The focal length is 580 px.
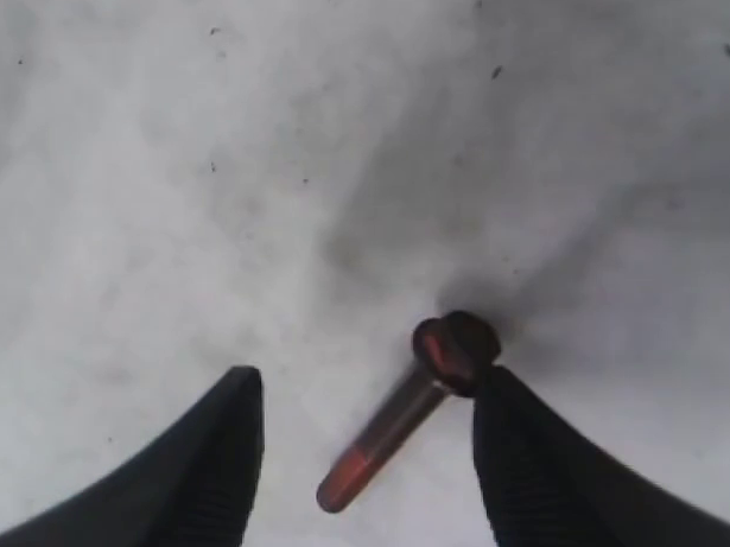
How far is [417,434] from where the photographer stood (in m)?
0.149

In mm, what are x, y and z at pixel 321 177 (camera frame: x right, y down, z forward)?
(-10, -22, 133)

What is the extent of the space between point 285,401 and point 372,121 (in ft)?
0.266

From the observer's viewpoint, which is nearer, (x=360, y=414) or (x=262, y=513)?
(x=360, y=414)

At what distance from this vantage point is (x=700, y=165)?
104mm

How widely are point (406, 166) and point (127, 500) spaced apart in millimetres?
81

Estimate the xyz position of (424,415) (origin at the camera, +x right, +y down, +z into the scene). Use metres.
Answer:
(0.014, 0.033, 0.138)

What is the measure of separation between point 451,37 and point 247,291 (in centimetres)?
8.1

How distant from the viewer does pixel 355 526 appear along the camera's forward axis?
0.555 feet

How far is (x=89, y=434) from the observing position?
0.200 metres

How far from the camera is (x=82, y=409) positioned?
19.6cm

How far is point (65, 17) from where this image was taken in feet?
0.469

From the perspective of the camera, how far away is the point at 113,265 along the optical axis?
167mm

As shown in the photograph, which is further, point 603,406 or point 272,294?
point 272,294

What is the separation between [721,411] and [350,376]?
0.081 meters

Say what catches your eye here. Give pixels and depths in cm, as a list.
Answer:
- bolt [392, 434]: 14.2 cm

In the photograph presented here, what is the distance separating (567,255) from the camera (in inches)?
4.67

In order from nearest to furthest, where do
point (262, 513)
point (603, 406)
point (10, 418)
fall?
point (603, 406) → point (262, 513) → point (10, 418)
